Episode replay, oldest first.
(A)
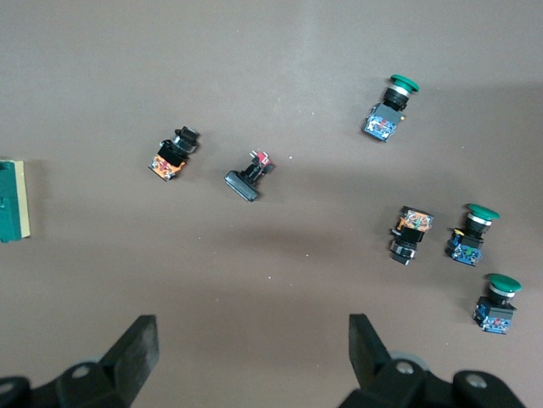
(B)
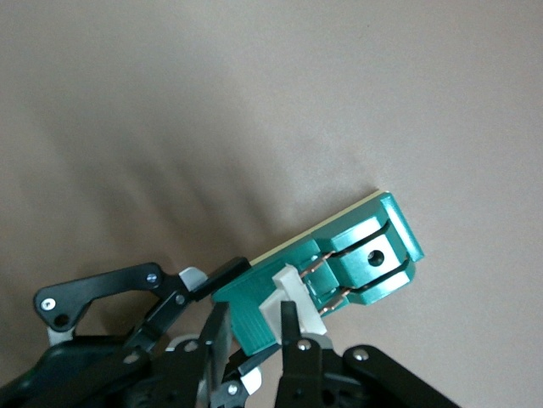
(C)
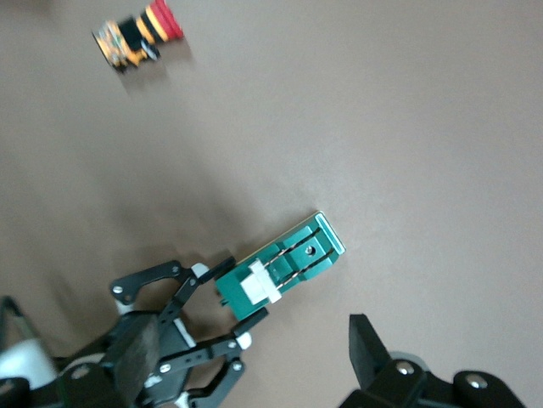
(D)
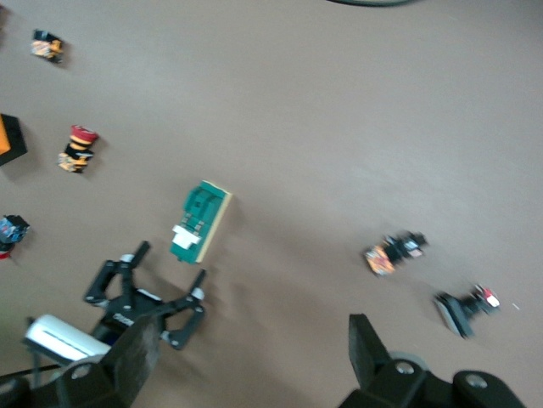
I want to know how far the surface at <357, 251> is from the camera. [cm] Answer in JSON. {"value_cm": 45.6}
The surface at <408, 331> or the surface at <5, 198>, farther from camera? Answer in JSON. {"value": "surface at <5, 198>"}
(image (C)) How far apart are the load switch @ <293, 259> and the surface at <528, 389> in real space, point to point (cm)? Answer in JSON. {"value_cm": 28.2}
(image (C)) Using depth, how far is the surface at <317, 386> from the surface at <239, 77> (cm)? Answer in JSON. {"value_cm": 32.0}
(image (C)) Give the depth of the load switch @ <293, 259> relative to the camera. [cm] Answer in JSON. {"value_cm": 28.2}
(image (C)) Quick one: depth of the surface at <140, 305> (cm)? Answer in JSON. {"value_cm": 32.7}
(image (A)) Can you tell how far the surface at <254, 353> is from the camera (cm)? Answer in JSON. {"value_cm": 53.6}
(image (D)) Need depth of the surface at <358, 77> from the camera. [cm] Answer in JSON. {"value_cm": 45.3}
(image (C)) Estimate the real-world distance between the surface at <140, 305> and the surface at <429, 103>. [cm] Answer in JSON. {"value_cm": 35.3}
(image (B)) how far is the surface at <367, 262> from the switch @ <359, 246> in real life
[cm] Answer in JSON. {"value_cm": 0.9}
